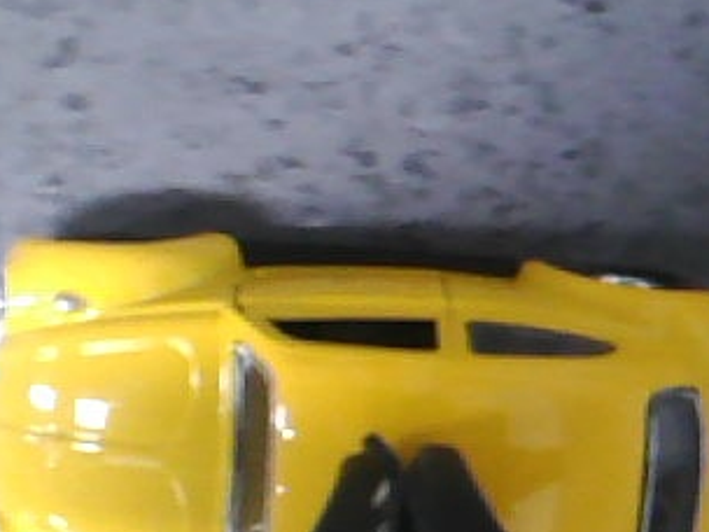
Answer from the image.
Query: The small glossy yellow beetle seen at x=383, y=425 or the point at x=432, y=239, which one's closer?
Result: The small glossy yellow beetle seen at x=383, y=425
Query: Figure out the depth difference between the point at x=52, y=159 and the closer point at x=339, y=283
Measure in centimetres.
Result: Around 2 cm
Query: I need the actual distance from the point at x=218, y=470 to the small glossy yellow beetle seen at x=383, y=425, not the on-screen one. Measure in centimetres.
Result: Around 2 cm
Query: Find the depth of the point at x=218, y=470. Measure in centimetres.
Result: Around 13 cm
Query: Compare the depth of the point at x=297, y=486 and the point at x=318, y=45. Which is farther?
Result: The point at x=318, y=45
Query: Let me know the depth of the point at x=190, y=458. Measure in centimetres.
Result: Around 14 cm
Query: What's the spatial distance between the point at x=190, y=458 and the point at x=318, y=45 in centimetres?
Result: Around 6 cm
